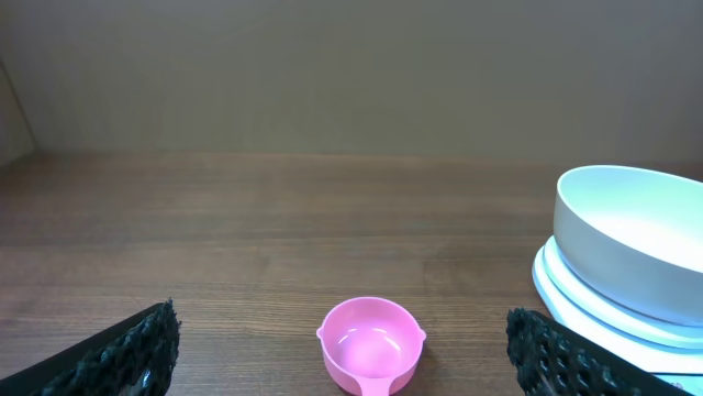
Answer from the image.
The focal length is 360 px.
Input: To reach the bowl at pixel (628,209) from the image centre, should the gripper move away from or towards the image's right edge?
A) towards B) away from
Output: A) towards
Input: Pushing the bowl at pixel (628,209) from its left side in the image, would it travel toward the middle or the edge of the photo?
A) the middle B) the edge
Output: B) the edge
